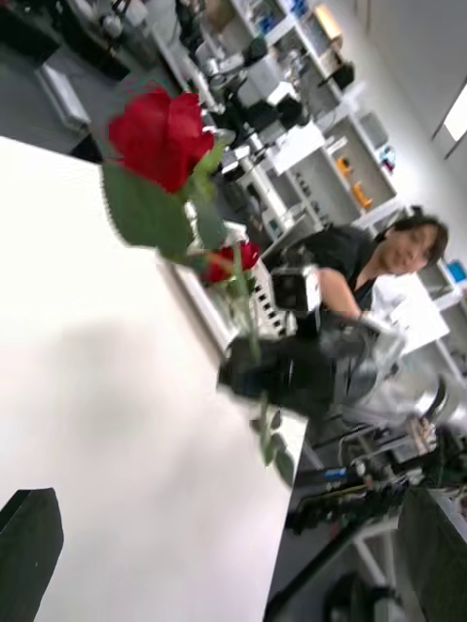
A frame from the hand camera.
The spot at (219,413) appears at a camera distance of 64.8 centimetres.
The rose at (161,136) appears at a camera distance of 25.1 centimetres.
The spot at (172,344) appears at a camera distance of 63.0 centimetres.
